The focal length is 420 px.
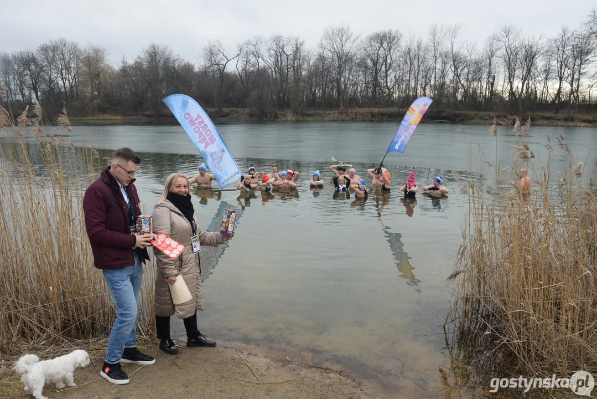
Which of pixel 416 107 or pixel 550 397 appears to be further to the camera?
pixel 416 107

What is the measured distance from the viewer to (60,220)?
3.96 meters

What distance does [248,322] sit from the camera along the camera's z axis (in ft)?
16.6

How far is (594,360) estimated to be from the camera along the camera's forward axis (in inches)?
136

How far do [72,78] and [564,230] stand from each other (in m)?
83.5

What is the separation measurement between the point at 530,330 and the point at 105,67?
83412 millimetres

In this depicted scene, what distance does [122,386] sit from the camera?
3348 millimetres

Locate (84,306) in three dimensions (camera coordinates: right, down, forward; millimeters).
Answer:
(-2090, 1042, 4102)

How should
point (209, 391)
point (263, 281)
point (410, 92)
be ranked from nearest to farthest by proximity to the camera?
1. point (209, 391)
2. point (263, 281)
3. point (410, 92)

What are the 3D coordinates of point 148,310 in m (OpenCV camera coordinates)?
(-1.59, 1.17, 4.43)

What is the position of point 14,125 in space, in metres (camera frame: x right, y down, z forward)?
(-2.65, -0.69, 3.90)

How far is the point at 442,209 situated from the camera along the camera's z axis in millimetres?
11203

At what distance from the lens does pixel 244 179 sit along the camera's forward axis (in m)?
13.5

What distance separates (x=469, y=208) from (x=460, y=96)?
6515 centimetres

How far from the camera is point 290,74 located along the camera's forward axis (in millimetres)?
76438

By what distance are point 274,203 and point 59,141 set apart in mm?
8224

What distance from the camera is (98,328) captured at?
13.8ft

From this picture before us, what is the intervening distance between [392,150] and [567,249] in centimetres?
998

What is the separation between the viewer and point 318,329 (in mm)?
4938

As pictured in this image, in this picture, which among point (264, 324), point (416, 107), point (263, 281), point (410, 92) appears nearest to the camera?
point (264, 324)

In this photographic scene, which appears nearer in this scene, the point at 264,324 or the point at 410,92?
the point at 264,324

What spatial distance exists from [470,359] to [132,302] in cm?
334

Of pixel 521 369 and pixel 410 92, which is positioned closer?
pixel 521 369
